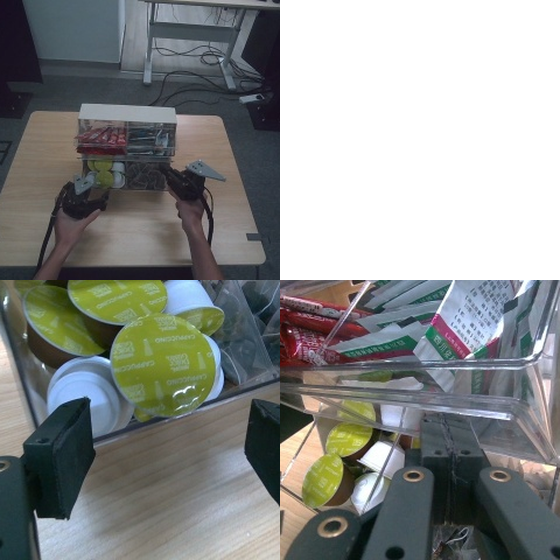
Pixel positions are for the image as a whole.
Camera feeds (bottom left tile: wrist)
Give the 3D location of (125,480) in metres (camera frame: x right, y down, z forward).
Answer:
(-0.010, 0.044, 0.184)

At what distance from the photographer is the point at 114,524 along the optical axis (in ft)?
0.548

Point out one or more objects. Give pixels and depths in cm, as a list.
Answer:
- green-lidded coffee capsules (163, 364): 12.1 cm

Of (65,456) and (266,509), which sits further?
(266,509)

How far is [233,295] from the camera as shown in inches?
7.03

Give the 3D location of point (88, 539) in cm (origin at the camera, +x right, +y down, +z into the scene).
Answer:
(-3.3, 7.6, 16.2)

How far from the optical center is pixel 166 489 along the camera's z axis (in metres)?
0.180

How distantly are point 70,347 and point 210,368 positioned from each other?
0.254ft

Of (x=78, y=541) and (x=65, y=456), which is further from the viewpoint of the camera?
(x=78, y=541)

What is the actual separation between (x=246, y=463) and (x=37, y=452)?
165mm

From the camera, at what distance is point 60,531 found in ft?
0.540

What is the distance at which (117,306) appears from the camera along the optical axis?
129 mm

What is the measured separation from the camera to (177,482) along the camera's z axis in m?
0.183

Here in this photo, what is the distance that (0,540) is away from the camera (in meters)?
0.050

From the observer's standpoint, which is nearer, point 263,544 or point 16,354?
point 16,354

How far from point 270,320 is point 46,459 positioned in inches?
7.59

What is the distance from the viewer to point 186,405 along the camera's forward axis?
0.121 m

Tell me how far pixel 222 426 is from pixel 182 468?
53 millimetres
